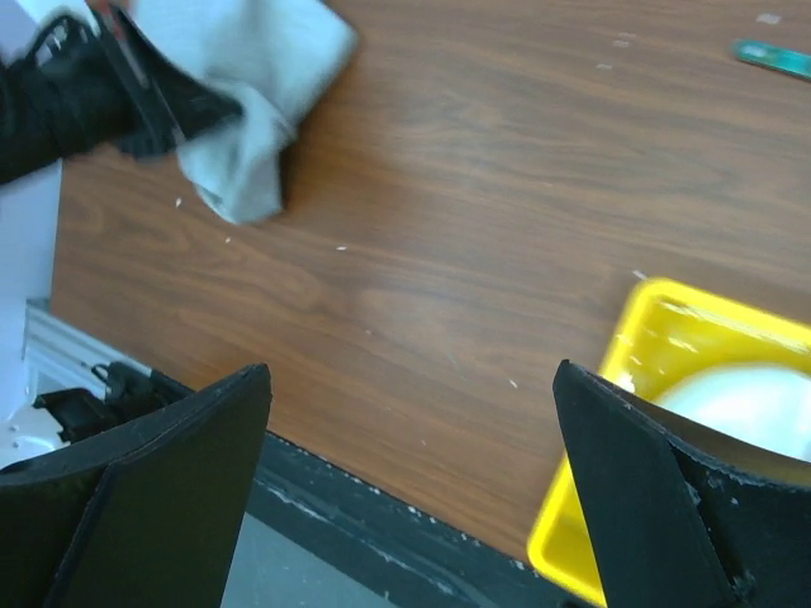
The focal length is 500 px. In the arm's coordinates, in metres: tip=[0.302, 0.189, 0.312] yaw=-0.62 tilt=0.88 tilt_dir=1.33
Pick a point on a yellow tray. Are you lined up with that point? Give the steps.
Yellow tray: pixel (679, 329)
Where the gripper would land if it went straight down: (559, 307)
Offset right in the picture ≈ 0.091 m
Offset up in the picture ≈ -0.015 m
Picture right, in the arm's axes = (cos(yaw), sin(yaw)) = (cos(-0.62), sin(-0.62)) = (0.814, -0.581)
Picture up, in the arm's axes = (-sin(yaw), cos(yaw)) = (0.581, 0.814)
Move = offset right · picture right + offset up · picture up = 0.091 · (0.814, -0.581) + (-0.015) · (0.581, 0.814) = (0.065, -0.065) m
New position = tip + move = (0.302, 0.189) + (0.065, -0.065) = (0.367, 0.124) m
Distance to move = √(0.065² + (-0.065)²) = 0.092 m
Lined up (within 0.02 m)? 0.092 ≥ 0.02, so no
